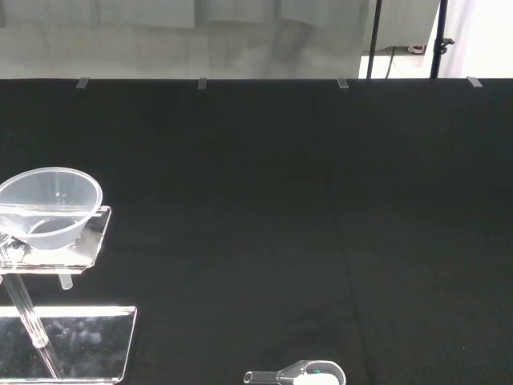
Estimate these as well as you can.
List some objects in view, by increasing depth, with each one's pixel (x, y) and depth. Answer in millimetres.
1. clear plastic bowl: [46, 208], 450 mm
2. clear acrylic stand: [80, 345], 550 mm

